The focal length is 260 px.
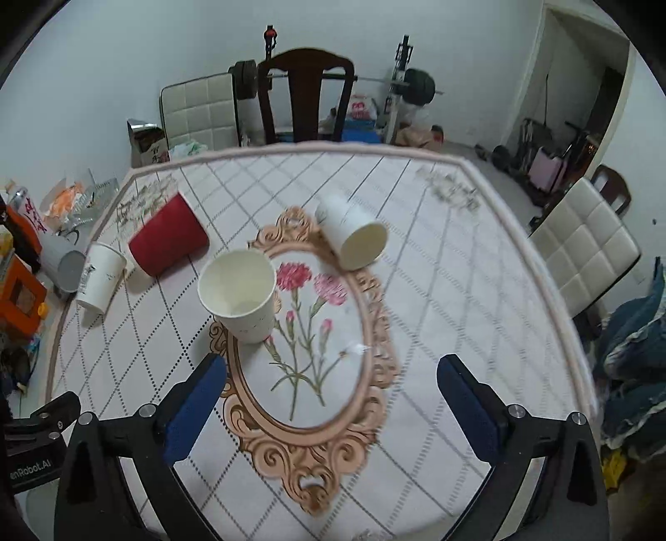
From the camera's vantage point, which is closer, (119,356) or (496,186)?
(119,356)

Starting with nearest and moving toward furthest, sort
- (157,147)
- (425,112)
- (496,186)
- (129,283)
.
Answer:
(129,283) → (157,147) → (425,112) → (496,186)

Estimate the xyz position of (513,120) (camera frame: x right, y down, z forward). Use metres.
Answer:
(2.060, -1.827, 1.902)

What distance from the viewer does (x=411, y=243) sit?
0.386 m

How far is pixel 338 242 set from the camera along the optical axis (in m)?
0.311

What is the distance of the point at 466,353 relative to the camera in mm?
287

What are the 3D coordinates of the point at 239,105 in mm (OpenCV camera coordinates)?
(-745, -1448, 1640)

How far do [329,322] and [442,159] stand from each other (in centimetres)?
54.7

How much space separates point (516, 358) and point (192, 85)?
153.3 cm

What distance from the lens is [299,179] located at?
1.515 feet

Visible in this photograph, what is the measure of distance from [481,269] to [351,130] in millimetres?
1717

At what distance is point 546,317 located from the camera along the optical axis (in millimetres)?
326

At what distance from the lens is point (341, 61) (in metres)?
0.812

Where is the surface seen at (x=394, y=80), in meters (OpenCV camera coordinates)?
(0.491, -1.563, 1.495)

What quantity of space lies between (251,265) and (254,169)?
32.6 cm

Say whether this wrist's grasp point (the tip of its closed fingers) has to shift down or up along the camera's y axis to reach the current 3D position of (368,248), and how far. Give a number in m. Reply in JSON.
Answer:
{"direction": "up", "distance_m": 0.080}

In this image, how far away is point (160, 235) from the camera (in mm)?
282

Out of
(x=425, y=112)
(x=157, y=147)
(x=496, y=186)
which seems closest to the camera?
(x=157, y=147)

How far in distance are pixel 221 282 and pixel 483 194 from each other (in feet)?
1.900

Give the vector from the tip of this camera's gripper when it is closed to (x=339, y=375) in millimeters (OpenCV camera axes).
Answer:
(8, 64, 137)

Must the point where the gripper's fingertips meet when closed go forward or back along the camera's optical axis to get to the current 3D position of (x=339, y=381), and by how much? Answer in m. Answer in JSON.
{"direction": "forward", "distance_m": 0.133}

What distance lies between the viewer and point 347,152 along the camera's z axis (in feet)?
1.770

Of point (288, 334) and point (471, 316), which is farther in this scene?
point (471, 316)

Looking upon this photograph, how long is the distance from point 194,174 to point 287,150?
21.6cm

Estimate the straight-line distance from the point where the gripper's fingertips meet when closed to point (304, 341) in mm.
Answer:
163

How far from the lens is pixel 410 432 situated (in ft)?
0.764

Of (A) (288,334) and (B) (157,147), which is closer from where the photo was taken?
(A) (288,334)
